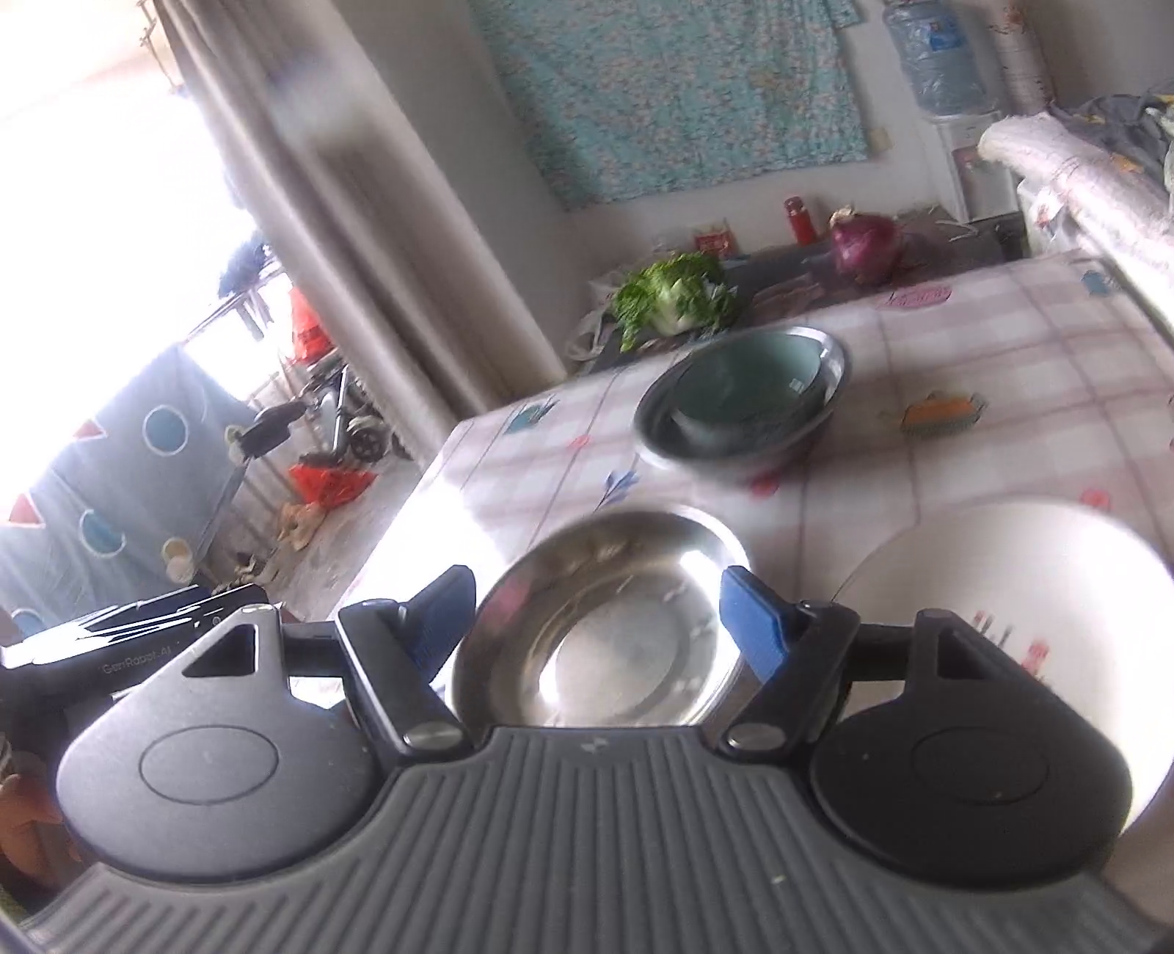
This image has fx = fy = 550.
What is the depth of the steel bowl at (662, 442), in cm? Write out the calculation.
Real span ≈ 15.7 cm
Edges: (636, 448), (850, 367)
Span in the image = √((850 − 636)² + (448 − 367)²) = 229 px
Distance = focal length × real span ÷ span in the image = 550 × 15.7 ÷ 229 = 37.7 cm
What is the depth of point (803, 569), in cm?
29.1
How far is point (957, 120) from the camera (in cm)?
120.5
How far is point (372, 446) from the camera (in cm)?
230.8
